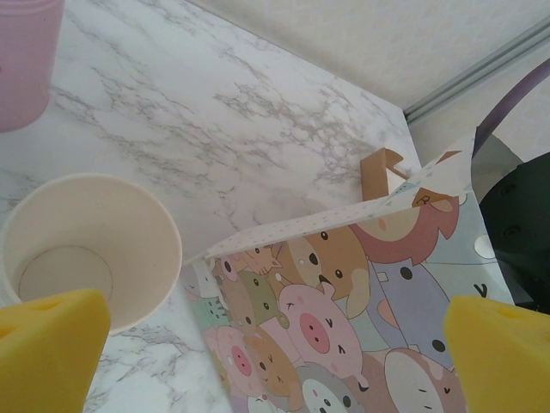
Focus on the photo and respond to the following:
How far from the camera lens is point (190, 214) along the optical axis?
379mm

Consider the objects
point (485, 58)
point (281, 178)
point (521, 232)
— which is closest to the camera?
point (521, 232)

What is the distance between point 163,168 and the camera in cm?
38.0

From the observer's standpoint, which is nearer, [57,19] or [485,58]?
[57,19]

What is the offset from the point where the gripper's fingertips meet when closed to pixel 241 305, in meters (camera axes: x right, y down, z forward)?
(-0.025, 0.047, 0.162)

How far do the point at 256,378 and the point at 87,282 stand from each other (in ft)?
0.507

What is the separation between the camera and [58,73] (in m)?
0.346

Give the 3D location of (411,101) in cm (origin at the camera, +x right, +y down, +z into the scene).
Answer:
(36.0, -27.0, 87.8)

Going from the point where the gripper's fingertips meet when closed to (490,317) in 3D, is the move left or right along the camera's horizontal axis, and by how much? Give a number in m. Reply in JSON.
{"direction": "right", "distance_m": 0.049}

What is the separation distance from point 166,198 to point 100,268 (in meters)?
0.117

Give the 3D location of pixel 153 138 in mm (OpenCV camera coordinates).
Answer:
(-139, -77, 386)

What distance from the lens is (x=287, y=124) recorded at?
54.7 centimetres

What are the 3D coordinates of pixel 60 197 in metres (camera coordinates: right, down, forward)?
(-0.118, -0.004, 0.184)

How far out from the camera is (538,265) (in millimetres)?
114

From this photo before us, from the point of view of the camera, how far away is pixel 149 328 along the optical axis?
1.012ft

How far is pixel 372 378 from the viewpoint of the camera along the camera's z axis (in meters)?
0.177

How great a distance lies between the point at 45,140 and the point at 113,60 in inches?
5.37

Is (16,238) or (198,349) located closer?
(16,238)

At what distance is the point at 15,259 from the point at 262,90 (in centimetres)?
43.7

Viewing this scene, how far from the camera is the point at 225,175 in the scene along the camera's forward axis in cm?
43.0

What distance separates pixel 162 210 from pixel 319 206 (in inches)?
13.46

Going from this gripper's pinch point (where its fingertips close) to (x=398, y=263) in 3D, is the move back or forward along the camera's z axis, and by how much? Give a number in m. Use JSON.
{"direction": "forward", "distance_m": 0.047}

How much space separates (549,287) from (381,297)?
6.2 centimetres

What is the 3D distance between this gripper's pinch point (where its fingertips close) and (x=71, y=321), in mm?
52

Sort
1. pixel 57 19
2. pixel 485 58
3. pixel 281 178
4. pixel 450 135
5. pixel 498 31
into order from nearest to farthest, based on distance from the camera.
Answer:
1. pixel 57 19
2. pixel 281 178
3. pixel 498 31
4. pixel 485 58
5. pixel 450 135

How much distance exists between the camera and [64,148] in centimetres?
32.2

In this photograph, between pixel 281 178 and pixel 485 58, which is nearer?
pixel 281 178
